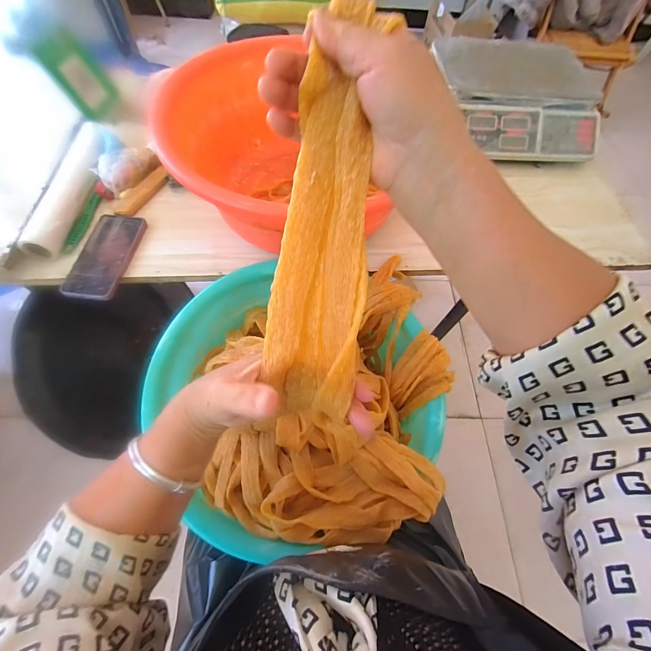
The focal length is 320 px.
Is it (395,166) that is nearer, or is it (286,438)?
(395,166)

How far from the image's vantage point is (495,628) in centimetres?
19.4

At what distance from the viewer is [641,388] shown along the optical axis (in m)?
0.203

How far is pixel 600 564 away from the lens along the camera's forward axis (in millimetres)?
173

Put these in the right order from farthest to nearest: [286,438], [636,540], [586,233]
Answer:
[586,233] > [286,438] > [636,540]

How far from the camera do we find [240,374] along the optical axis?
0.779 feet

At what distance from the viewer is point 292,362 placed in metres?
0.239

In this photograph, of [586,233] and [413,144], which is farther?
[586,233]

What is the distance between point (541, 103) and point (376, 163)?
74.6 cm

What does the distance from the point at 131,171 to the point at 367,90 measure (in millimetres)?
572

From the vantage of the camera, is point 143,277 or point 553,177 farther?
point 553,177

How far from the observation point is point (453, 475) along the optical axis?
37.65 inches

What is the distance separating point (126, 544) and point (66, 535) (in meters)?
0.045

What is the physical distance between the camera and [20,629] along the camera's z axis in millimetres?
217

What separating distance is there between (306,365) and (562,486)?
185 mm

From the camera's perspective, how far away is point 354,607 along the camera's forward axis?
0.649 feet

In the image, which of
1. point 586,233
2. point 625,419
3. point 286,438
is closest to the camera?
point 625,419

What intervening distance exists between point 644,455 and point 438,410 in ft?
0.967

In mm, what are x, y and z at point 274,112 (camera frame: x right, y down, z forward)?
(-34, -142, 215)

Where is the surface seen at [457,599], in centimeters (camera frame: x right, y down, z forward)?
(9.0, 18.7, 21.9)

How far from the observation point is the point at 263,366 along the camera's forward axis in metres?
0.238

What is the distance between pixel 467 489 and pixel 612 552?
867 millimetres

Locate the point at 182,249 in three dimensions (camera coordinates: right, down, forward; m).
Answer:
(-0.255, -0.136, 0.573)
